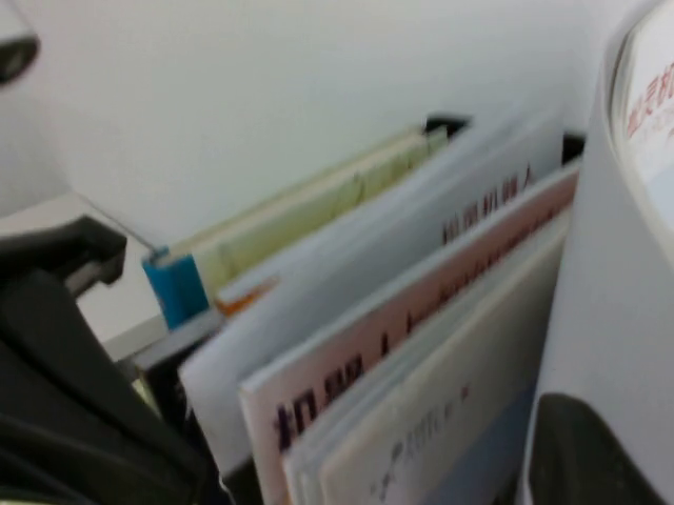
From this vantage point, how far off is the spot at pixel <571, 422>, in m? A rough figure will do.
0.10 m.

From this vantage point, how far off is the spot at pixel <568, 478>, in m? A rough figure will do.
0.09 m.

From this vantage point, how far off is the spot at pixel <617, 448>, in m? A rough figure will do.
0.09 m.

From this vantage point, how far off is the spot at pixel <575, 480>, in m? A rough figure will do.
0.09 m.

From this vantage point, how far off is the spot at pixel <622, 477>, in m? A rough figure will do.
0.08 m.

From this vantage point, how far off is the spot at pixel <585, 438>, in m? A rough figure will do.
0.09 m.

